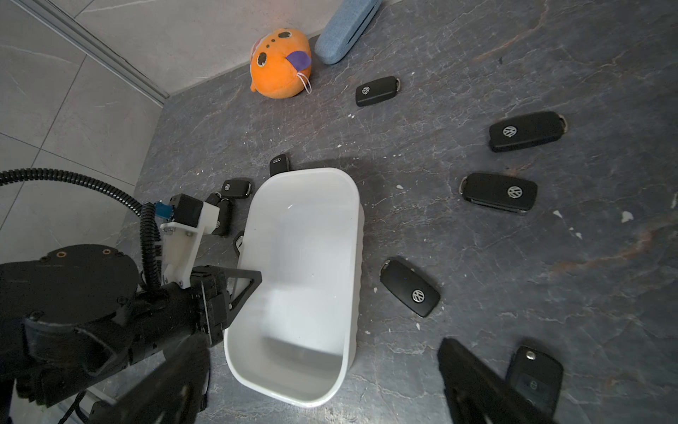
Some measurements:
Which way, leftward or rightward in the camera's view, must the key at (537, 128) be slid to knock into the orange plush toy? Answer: leftward
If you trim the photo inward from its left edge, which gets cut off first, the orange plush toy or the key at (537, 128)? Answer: the orange plush toy
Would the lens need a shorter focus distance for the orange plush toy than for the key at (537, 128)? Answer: no
